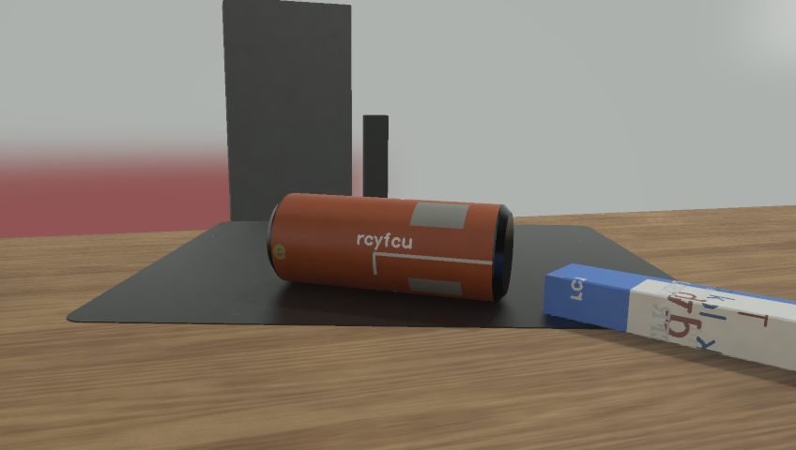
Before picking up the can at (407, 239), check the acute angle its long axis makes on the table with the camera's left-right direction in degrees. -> About 17°.
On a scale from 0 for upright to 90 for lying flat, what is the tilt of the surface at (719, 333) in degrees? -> About 0°.
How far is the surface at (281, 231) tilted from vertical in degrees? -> About 19°.
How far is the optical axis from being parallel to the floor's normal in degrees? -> About 80°.
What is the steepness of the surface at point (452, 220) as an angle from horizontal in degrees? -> About 43°.
